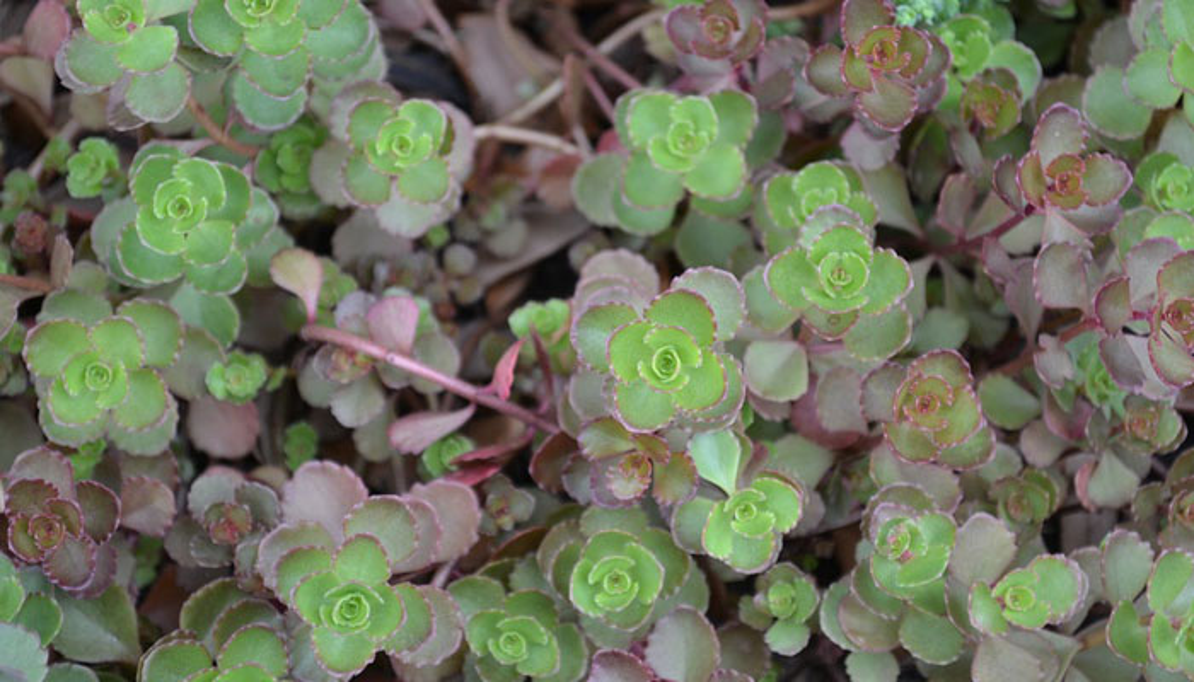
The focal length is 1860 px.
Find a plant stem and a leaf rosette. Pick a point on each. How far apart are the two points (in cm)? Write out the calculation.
Plant stem: pixel (428, 375), depth ~ 37.3 cm
Leaf rosette: pixel (660, 360), depth ~ 33.3 cm
Difference across the image ~ 4.5 cm
Depth difference = 37.3 - 33.3 = 4.0 cm
Distance = sqrt(difference across the image**2 + depth difference**2) = sqrt(4.5**2 + 4.0**2) = 6.0 cm
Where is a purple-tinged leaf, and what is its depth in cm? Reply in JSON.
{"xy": [425, 428], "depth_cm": 37.5}
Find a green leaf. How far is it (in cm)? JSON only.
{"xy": [98, 628], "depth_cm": 35.7}
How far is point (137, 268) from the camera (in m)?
0.364
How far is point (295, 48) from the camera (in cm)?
35.6
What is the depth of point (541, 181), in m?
0.417
